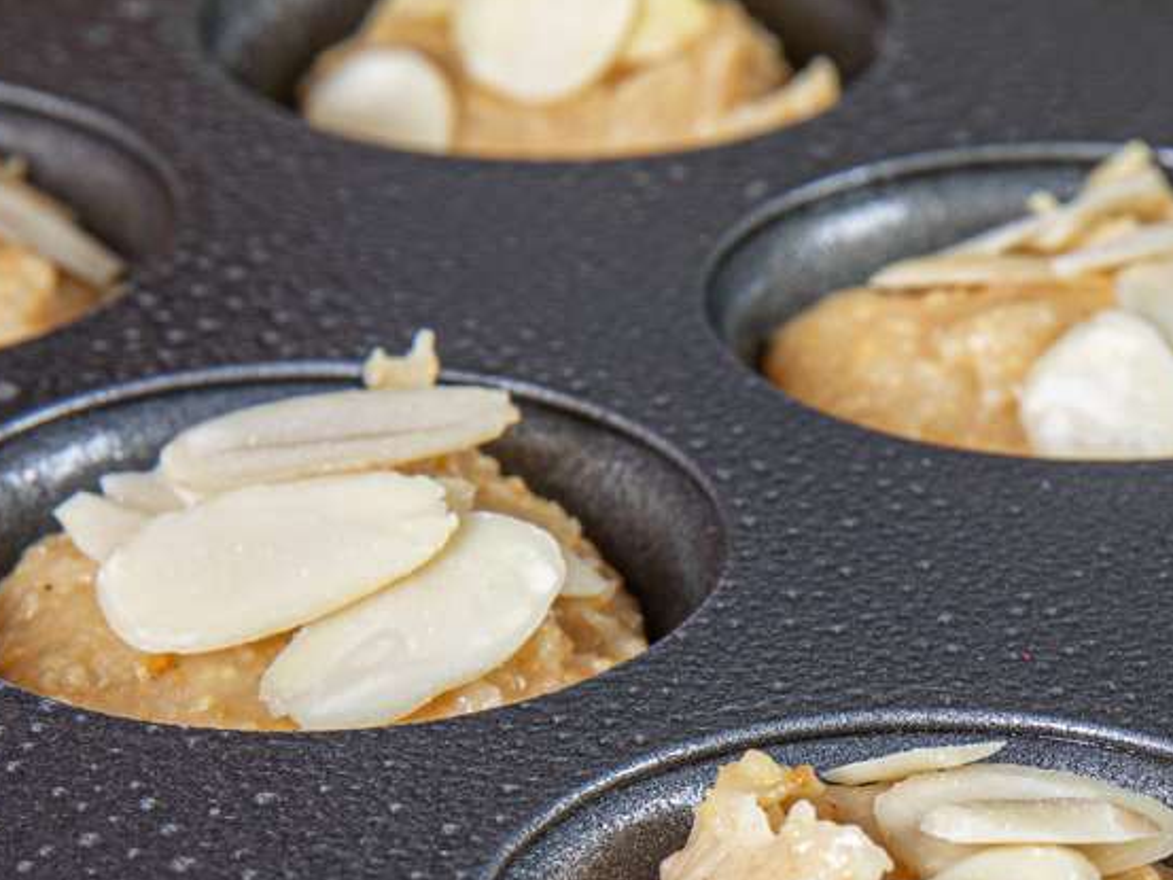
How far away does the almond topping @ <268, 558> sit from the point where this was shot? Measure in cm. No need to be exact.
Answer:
Around 35 centimetres
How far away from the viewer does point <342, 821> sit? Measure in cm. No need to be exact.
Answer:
Around 33 centimetres
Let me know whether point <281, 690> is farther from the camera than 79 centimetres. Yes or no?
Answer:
No
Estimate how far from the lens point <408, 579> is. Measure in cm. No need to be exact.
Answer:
Around 35 centimetres
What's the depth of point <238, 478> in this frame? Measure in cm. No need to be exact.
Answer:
Around 36 centimetres
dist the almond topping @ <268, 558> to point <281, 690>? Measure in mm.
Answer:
Around 9 millimetres
